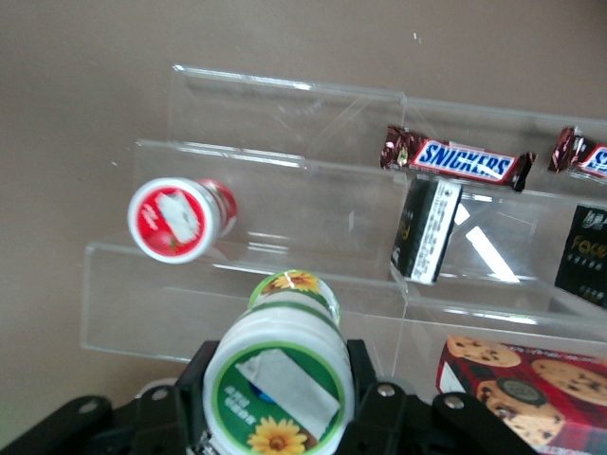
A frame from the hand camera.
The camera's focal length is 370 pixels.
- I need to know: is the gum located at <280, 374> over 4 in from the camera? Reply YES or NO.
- YES
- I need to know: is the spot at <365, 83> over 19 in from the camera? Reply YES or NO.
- NO
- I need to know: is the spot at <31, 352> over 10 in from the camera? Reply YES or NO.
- YES
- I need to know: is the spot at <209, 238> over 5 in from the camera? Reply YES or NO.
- YES
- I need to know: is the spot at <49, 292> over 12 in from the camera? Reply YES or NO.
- YES
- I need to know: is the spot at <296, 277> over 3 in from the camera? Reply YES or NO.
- YES
